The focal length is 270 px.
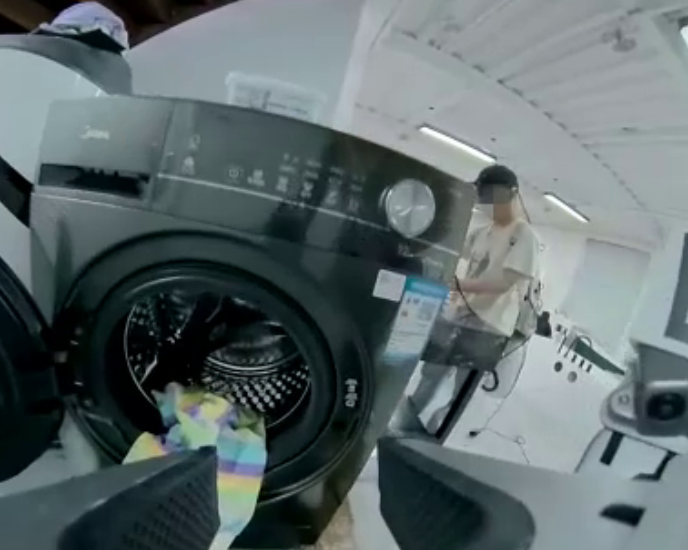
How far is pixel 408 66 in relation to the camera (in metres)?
2.591

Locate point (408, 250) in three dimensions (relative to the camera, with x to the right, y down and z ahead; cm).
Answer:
(8.0, -3.0, 34.1)

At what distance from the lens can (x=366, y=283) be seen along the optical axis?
334 millimetres

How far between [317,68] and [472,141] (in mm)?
3165

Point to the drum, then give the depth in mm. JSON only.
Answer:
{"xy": [257, 359], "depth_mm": 781}

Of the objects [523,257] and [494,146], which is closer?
[523,257]

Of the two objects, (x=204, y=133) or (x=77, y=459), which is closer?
(x=204, y=133)

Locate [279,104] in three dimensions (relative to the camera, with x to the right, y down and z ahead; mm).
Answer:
(-93, -274, 397)

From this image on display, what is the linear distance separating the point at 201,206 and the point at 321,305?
181 millimetres

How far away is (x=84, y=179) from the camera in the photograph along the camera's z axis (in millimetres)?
241

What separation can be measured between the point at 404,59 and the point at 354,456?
10.840ft

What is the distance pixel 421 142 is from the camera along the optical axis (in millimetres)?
4352

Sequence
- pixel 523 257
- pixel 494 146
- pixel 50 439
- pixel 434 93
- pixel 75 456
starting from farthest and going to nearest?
pixel 494 146 → pixel 434 93 → pixel 523 257 → pixel 75 456 → pixel 50 439

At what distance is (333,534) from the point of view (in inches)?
22.24

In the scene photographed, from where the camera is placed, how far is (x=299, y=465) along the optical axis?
0.398 metres

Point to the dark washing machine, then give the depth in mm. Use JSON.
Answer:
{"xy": [253, 199], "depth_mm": 285}

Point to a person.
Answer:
(495, 261)

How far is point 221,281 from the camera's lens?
11.89 inches

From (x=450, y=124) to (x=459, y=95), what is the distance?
2.668ft

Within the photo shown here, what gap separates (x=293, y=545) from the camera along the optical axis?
482 millimetres
